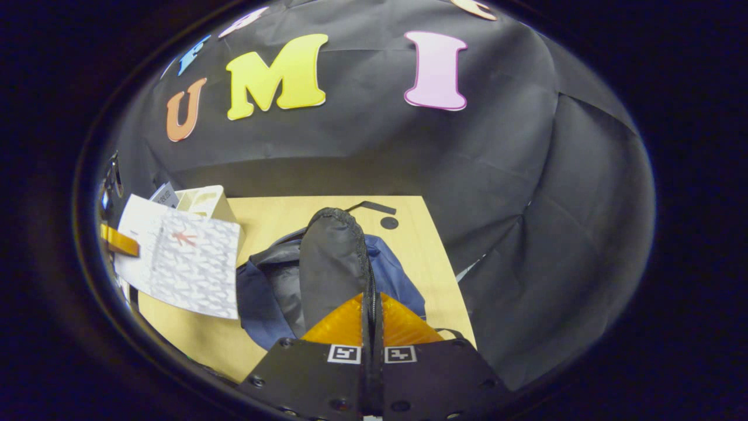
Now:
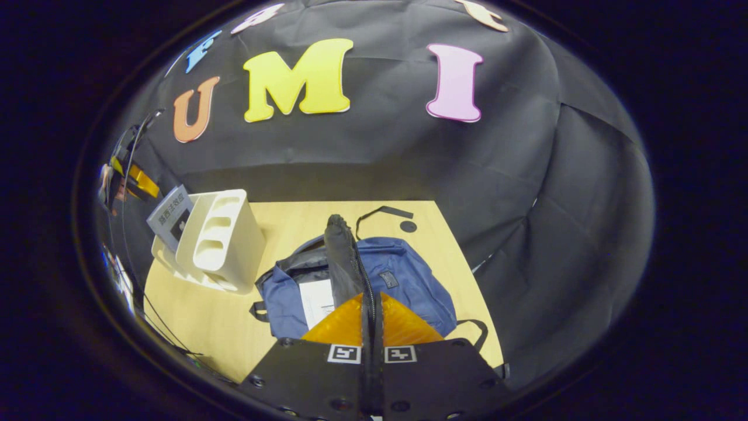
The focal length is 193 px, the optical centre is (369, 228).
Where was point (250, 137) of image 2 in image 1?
[233, 134]
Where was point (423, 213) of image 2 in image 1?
[407, 208]
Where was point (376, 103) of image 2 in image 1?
[352, 94]
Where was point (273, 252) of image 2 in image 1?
[250, 247]
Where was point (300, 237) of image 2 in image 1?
[278, 231]
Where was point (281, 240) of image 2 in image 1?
[260, 234]
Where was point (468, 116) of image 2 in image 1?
[453, 104]
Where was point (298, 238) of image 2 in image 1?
[276, 232]
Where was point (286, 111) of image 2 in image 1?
[265, 107]
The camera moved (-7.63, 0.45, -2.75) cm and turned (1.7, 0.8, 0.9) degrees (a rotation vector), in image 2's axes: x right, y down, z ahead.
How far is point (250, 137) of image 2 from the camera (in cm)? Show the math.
Match in image 1: (233, 134)
Lens distortion: too large to triangulate
Depth by eye ≈ 49.4 cm
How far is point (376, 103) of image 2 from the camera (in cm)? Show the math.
Match in image 1: (352, 94)
Lens distortion: too large to triangulate
Depth by eye ≈ 43.0 cm
